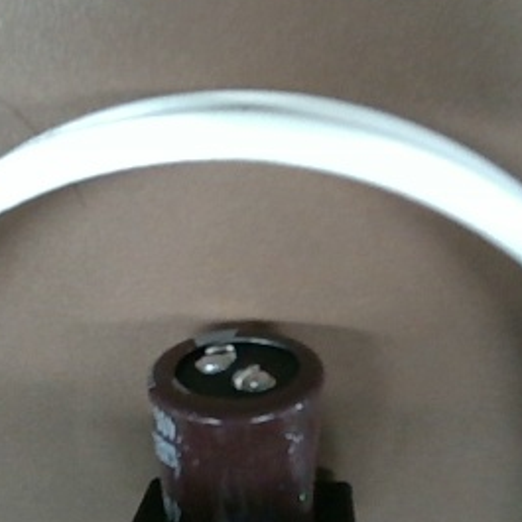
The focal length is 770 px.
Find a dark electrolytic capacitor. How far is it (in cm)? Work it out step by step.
Pixel: (235, 392)
Edge pixels: (166, 512), (312, 512)
Size in the image = 312 − 166 = 146 px
Actual size ≈ 2.5 cm
Distance from the camera = focal length × actual size / size in the image = 770 × 2.5 / 146 = 13.2 cm
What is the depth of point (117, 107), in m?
0.13
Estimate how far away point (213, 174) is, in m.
0.14
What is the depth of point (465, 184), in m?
0.11
